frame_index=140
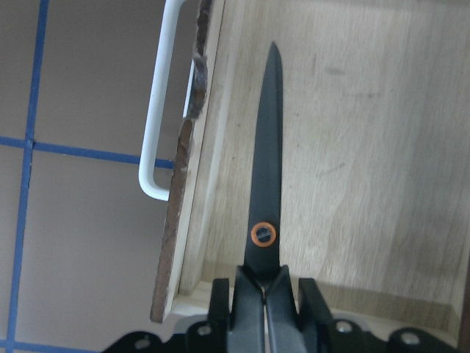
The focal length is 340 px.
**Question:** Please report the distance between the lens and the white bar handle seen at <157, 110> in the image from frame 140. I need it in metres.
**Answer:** Roughly 0.266 m from the viewpoint.

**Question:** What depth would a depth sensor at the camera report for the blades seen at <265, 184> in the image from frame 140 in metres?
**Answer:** 0.149 m or so.

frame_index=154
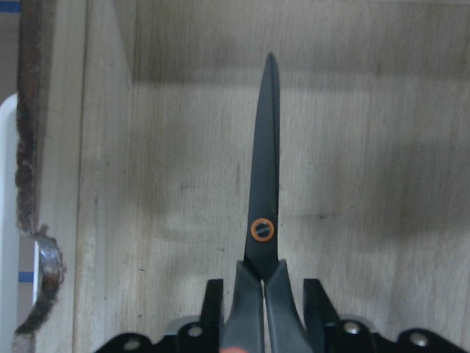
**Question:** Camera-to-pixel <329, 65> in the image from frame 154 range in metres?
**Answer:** About 0.193 m.

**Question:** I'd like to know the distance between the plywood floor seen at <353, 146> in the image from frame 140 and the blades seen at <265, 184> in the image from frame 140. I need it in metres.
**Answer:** My estimate is 0.162 m.

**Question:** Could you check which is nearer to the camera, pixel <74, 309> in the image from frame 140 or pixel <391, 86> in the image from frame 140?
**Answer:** Closer: pixel <391, 86> in the image from frame 140

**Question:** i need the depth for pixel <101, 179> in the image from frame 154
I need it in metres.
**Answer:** The depth is 0.171 m.

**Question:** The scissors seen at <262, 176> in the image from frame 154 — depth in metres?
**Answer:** Roughly 0.154 m.

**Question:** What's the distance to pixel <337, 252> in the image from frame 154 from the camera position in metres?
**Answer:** I'd estimate 0.196 m.

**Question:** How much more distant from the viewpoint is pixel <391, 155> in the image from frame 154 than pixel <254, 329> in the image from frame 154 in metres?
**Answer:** Depth difference is 0.052 m.

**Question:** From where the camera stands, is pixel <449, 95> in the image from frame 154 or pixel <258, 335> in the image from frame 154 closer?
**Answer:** Pixel <258, 335> in the image from frame 154 sits closer.

